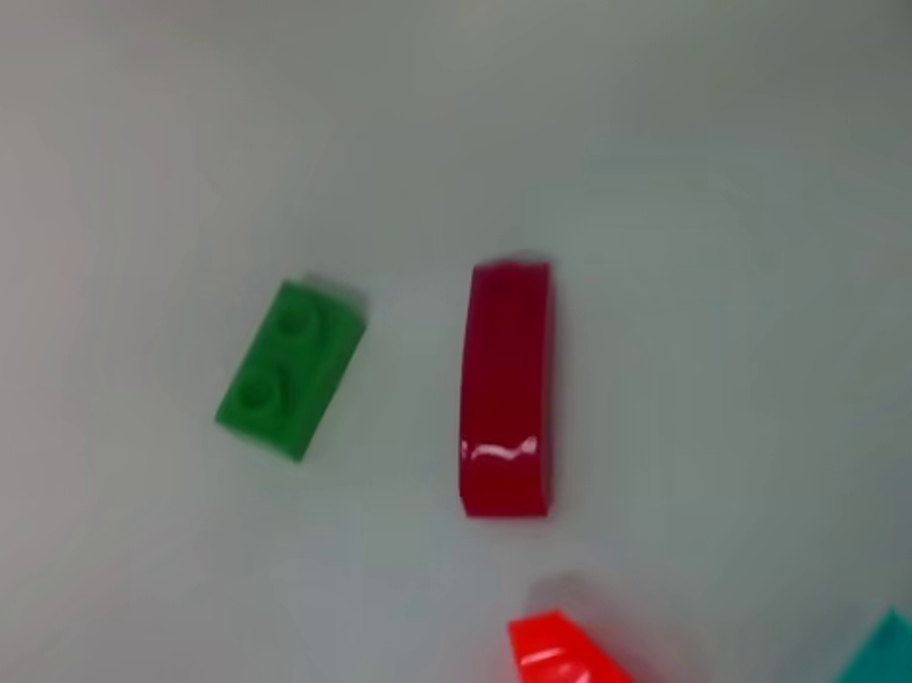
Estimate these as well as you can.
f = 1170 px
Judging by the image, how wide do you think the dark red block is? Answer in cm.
1.7 centimetres

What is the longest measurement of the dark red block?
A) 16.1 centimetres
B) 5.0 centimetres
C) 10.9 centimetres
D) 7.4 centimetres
B

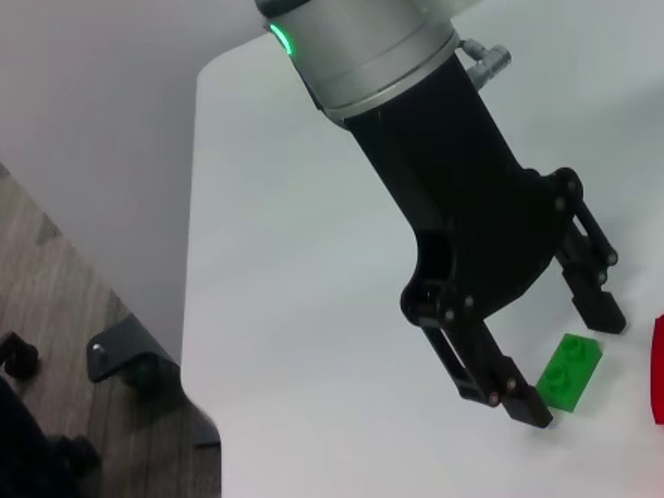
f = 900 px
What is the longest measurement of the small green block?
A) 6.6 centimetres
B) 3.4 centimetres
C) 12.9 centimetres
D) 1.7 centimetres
B

